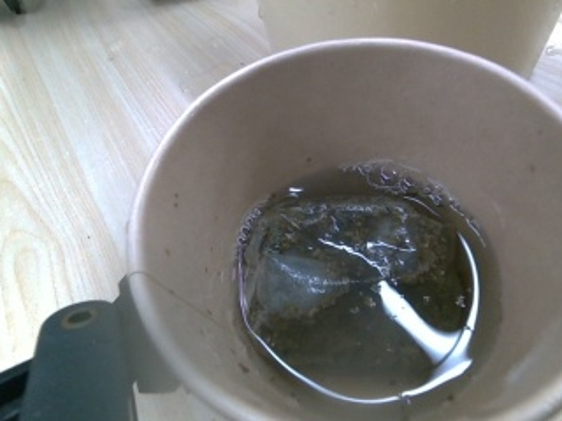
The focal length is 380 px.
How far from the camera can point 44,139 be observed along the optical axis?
214mm

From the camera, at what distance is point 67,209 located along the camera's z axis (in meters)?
0.182

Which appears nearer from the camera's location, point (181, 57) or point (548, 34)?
point (548, 34)

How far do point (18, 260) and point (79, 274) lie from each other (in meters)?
0.032

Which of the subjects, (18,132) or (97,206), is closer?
(97,206)

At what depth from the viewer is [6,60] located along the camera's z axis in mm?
270

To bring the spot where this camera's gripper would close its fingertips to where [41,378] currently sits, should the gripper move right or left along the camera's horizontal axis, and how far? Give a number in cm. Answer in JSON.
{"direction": "left", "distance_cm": 5.1}

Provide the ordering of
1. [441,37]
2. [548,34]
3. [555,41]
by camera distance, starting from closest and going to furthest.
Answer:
[441,37], [548,34], [555,41]

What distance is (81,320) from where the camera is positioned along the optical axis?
6.7cm

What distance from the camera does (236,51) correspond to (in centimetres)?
22.8

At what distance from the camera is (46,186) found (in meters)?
0.193

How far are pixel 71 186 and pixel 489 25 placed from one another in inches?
7.55

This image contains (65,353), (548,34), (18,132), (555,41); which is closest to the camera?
(65,353)

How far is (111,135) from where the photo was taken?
0.205 metres

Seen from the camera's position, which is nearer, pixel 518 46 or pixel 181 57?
pixel 518 46

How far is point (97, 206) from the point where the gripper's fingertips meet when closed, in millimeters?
121

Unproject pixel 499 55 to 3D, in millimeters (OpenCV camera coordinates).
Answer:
(86, -62, 143)

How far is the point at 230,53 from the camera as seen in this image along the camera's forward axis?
228mm

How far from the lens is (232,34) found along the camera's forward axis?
0.240 m

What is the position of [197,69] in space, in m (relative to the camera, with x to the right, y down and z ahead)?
(-0.048, -0.082, 0.225)

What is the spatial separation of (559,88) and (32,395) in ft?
0.711

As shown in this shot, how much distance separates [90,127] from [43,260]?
0.261ft

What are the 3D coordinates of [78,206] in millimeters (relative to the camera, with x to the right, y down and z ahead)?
(-92, -2, 181)

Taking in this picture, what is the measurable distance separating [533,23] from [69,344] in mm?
176

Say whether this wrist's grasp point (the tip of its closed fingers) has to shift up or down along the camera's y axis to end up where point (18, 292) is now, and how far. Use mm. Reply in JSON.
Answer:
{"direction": "down", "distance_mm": 26}

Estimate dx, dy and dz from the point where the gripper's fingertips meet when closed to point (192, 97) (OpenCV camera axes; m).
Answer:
(-0.066, -0.068, 0.100)

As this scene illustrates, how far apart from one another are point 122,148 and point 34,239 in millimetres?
57
